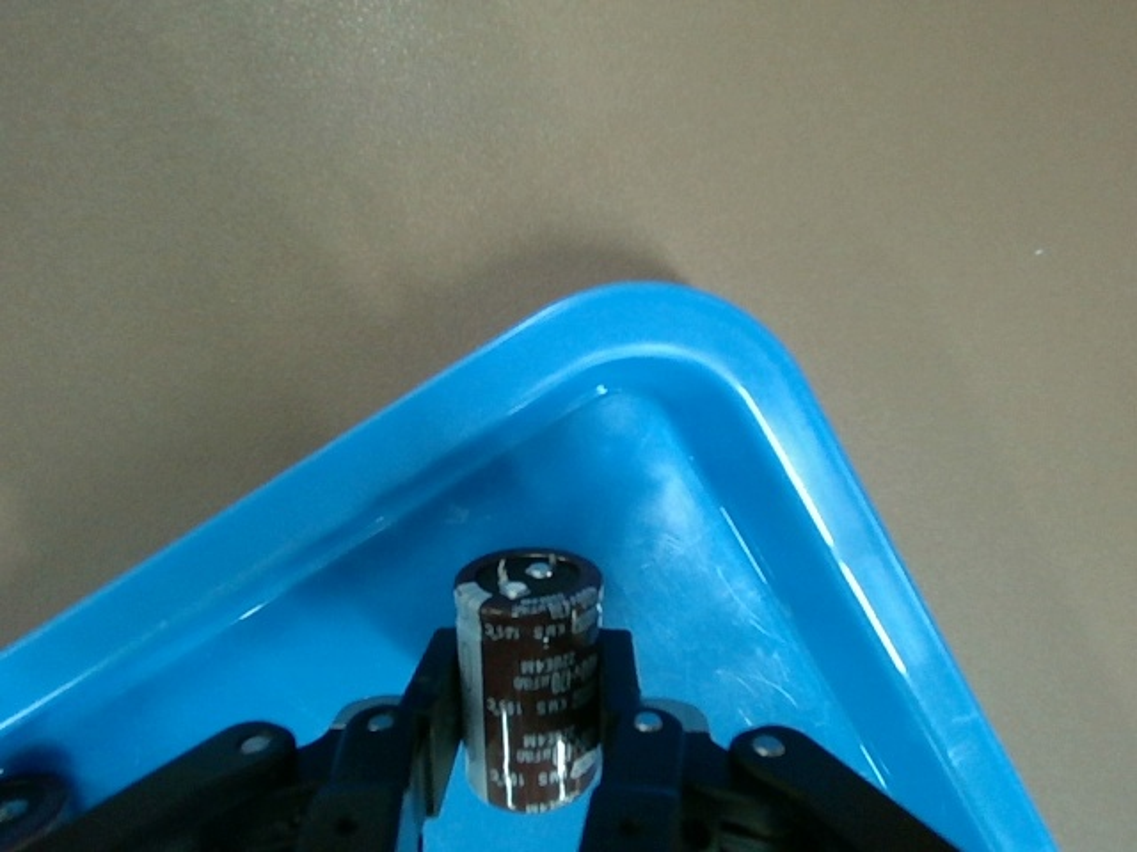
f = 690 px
> What would a ruler say the capacitor at (524, 682) is, lengthwise, in inches?
2.1 inches.
> Planning a pinch grasp on the capacitor at (524, 682): how wide is it, in inches?
1.1 inches.
> At what distance from the camera does the capacitor at (524, 682) appear, in inches?
5.2 inches.
